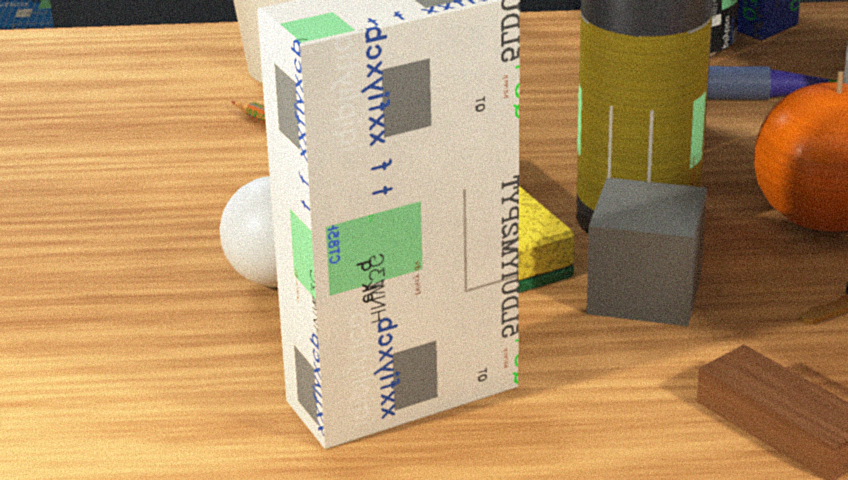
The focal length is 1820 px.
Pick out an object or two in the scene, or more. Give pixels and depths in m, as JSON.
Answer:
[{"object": "block", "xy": [646, 251], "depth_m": 0.789}]

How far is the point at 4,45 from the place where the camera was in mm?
1084

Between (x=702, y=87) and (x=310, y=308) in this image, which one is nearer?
(x=310, y=308)

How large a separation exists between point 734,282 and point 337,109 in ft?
0.83

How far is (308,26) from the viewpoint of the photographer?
0.65 meters

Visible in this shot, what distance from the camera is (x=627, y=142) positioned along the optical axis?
32.88 inches

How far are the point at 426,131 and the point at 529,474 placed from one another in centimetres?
14.2

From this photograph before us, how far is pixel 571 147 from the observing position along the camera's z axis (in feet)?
3.13

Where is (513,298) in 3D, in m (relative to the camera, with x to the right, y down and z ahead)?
(0.036, 0.024, 0.741)

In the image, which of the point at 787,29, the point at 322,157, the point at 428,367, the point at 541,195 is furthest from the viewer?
the point at 787,29

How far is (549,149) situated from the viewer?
0.95 m

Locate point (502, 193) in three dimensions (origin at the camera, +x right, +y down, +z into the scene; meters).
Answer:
(0.031, -0.018, 0.713)

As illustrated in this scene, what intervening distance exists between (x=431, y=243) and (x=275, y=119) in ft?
0.26

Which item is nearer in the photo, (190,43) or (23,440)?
(23,440)

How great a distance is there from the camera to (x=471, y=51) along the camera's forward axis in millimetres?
676

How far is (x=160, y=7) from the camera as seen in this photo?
1.44 metres

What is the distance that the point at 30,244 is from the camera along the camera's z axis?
87.8 centimetres

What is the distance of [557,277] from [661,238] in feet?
0.22
